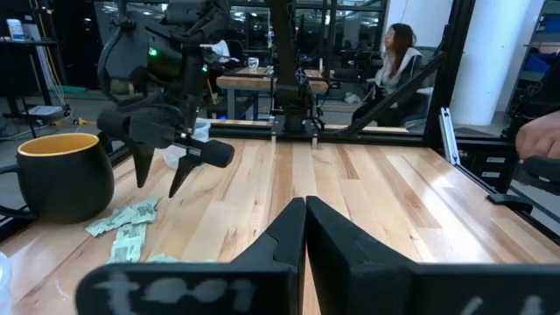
- Which is the more faraway one, pixel 201,87 or pixel 52,102?
= pixel 52,102
- Are the camera and pixel 306,202 separated by more than 2 inches? Reply YES or NO.
= YES
- Say how far pixel 89,53 is from pixel 44,105. [inches] Just the number.
= 45.5
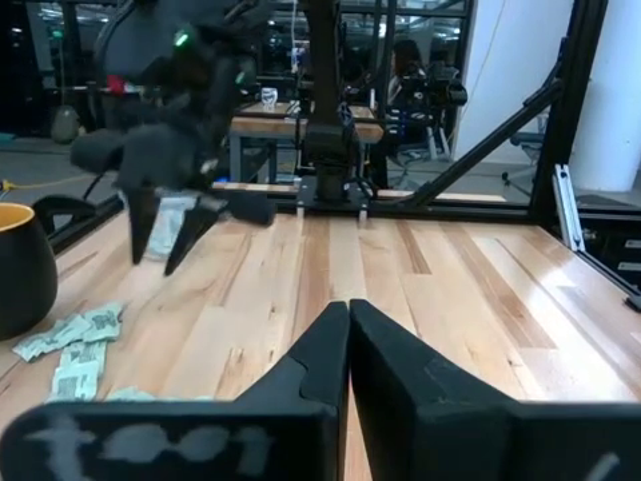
- Which is the more faraway one, pixel 546,354 or pixel 565,118?
= pixel 565,118
- Are the camera and pixel 341,251 separated by more than 10 inches? Reply YES or NO.
= YES
- Say how far pixel 556,306 is from pixel 449,23. [inches] Just the number.
= 175.6
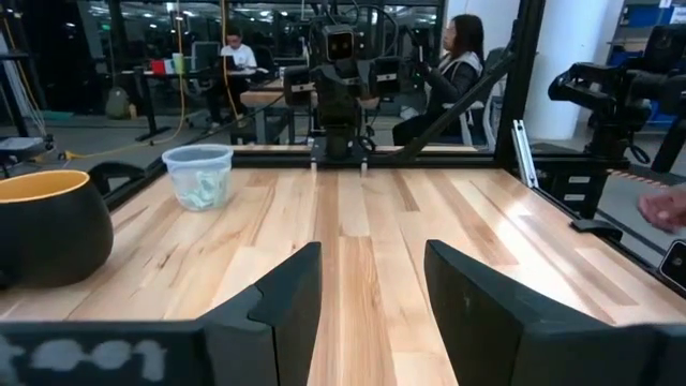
- Which is the more faraway one, pixel 84,119 or pixel 576,254?
= pixel 84,119
- Are the camera and pixel 560,30 separated by more than 300 inches? Reply YES or NO.
= NO
- Say how far pixel 576,254 is from pixel 62,219. [inches] Just the number.
= 23.2
